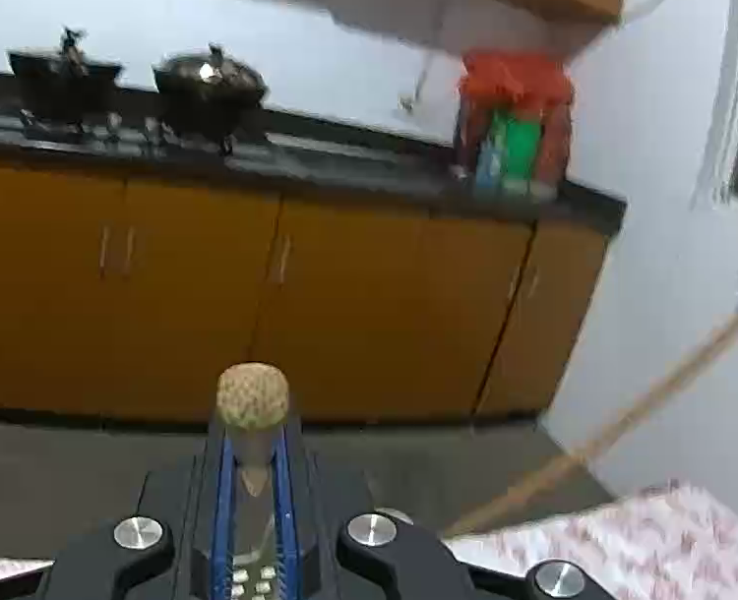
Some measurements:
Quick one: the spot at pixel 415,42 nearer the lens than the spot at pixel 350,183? Nope.
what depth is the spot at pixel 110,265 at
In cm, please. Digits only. 132
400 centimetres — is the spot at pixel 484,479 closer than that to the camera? Yep.
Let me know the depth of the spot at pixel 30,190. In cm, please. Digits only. 117
